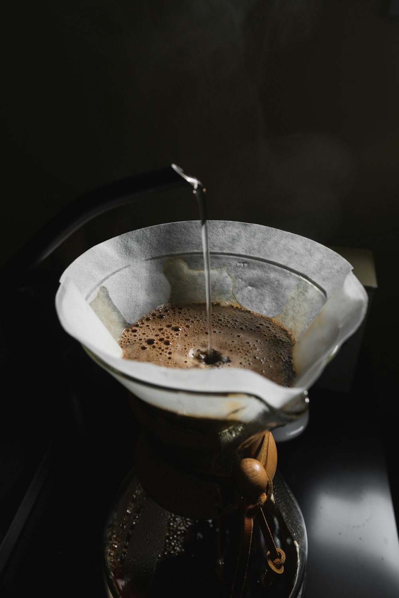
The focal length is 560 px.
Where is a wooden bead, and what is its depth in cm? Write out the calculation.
Pixel: (250, 478)
Edge pixels: (247, 458), (254, 497)
Span in the image = √((254 − 247)² + (497 − 458)²) = 40 px
Real span ≈ 1.9 cm
Depth = focal length × real span / span in the image = 560 × 1.9 / 40 = 26.6 cm
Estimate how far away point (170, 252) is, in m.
0.326
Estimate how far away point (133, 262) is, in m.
0.318
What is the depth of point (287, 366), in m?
0.293
